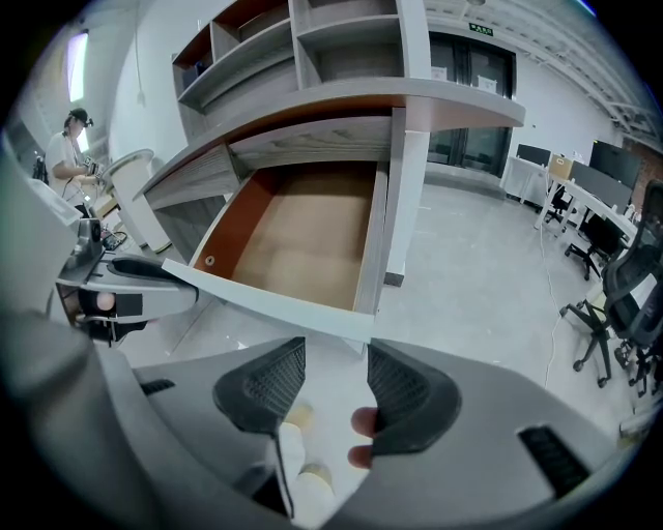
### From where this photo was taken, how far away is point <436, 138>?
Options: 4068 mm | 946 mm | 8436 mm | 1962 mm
1962 mm

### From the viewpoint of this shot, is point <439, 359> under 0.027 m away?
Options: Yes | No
No

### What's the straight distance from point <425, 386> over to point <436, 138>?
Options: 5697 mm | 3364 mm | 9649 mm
3364 mm

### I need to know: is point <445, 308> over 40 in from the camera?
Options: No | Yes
No

